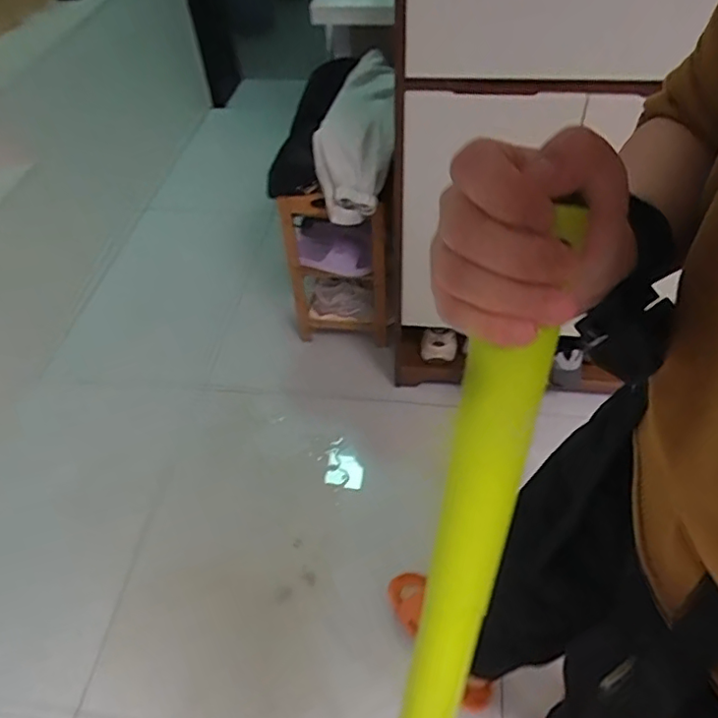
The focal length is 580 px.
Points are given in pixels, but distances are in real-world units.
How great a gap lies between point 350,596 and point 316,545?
13.1cm

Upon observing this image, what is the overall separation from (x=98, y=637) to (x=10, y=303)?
837mm

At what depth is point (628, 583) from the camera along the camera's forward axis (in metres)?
0.461

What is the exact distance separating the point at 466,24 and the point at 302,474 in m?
0.969

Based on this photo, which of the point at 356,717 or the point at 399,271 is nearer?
the point at 356,717

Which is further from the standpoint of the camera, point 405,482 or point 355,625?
point 405,482

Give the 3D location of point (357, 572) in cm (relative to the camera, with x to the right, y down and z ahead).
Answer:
(-0.3, 46.1, 125.8)

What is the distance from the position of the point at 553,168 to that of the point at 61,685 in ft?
4.310

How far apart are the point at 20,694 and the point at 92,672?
0.143 m

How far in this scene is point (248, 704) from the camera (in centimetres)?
110.0

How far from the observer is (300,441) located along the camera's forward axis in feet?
4.708

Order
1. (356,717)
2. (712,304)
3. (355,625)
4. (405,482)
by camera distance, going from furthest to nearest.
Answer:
(405,482), (355,625), (356,717), (712,304)

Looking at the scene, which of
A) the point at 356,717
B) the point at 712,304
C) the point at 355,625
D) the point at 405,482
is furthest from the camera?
the point at 405,482

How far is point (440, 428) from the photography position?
1391mm

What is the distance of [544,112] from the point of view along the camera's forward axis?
110.2cm

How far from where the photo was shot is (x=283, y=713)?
3.581ft

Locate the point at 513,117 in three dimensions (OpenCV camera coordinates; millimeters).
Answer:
(294, -457, 1105)

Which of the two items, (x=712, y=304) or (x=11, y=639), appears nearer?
(x=712, y=304)

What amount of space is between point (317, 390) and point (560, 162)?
4.367 ft

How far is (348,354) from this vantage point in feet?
5.189

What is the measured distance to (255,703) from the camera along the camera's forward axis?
1.103 metres

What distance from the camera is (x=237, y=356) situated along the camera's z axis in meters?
1.559

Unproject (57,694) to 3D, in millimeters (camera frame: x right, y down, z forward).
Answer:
(-578, 644, 1118)
